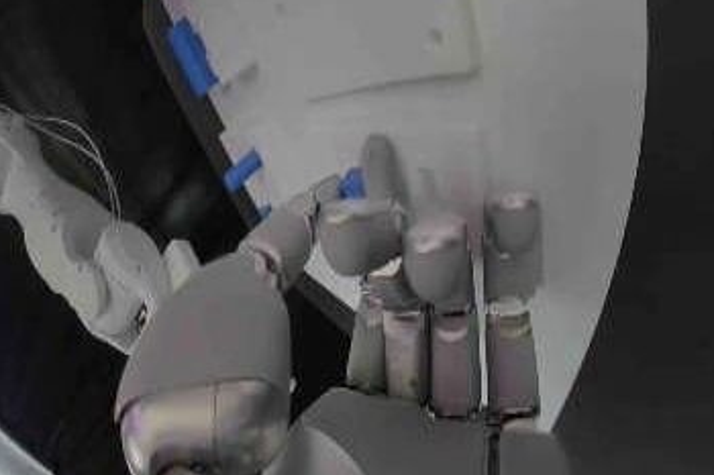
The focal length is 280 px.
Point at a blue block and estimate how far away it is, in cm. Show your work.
Location: (184, 43)
Edge pixels: (175, 22), (208, 90)
Size in pixels = sqrt((208 - 175)**2 + (90 - 22)**2) = 76 px
Actual size ~ 6.4 cm
Distance = focal length * actual size / size in pixels = 280 * 6.4 / 76 = 23.6 cm
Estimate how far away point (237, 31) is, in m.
0.167
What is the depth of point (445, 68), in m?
0.084
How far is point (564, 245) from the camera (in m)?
0.090
